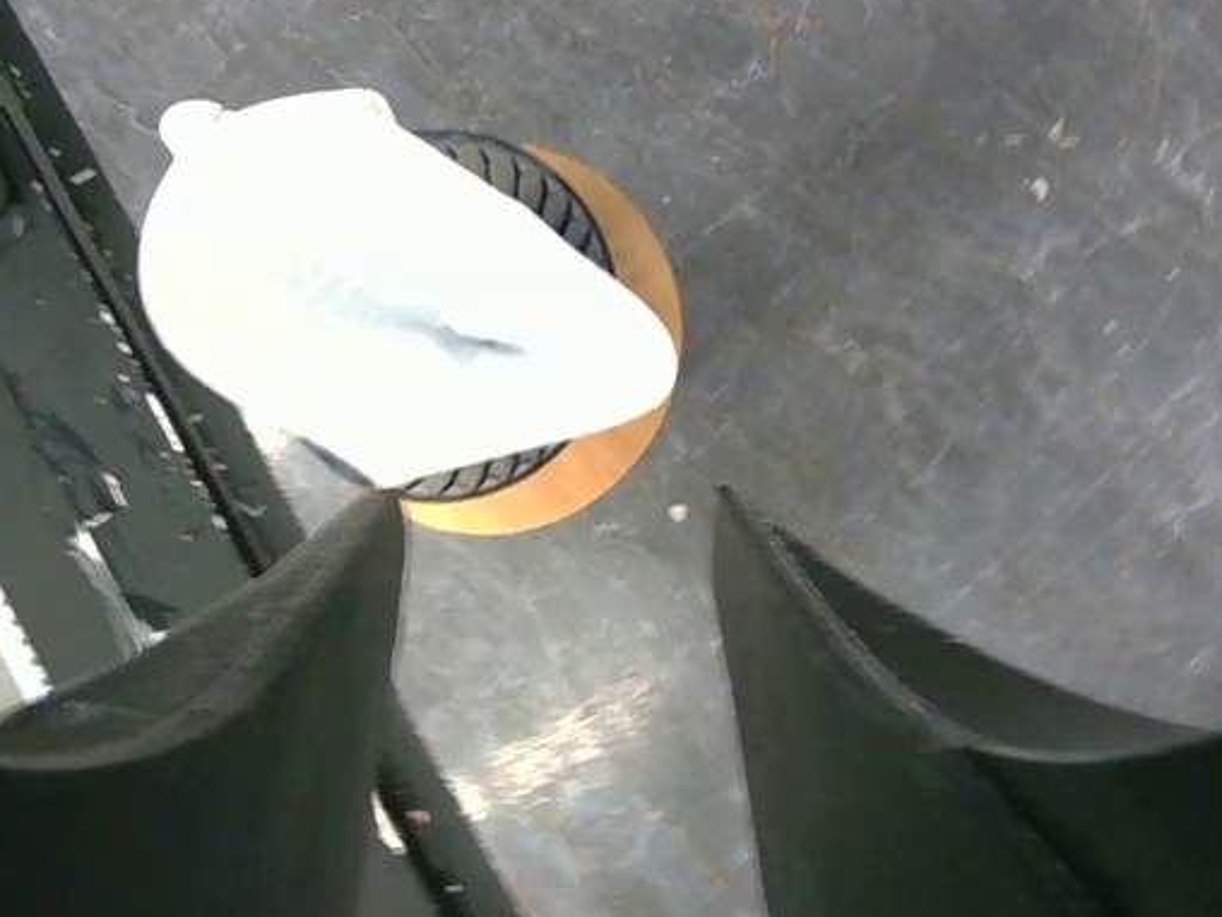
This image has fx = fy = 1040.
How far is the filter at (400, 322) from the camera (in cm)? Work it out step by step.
Actual span ≈ 11.0 cm
Edge pixels: (170, 151), (559, 441)
Span in the image = √((559 − 170)² + (441 − 151)²) = 485 px
Distance = focal length × actual span / span in the image = 1040 × 11.0 / 485 = 23.6 cm
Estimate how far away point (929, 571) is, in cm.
43.2
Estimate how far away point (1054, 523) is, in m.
0.42
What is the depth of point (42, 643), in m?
0.49
